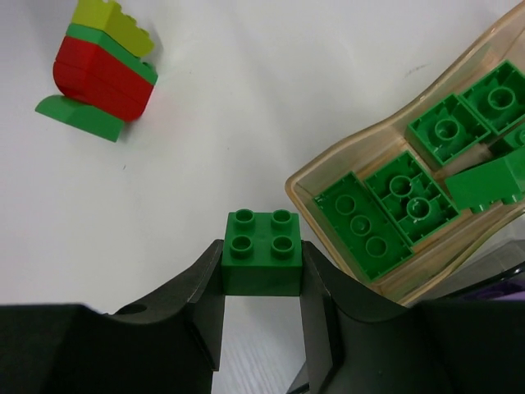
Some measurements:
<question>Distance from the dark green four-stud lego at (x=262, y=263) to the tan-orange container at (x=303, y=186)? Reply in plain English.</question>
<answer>Straight-line distance, the tan-orange container to the dark green four-stud lego: 6.7 cm.</answer>
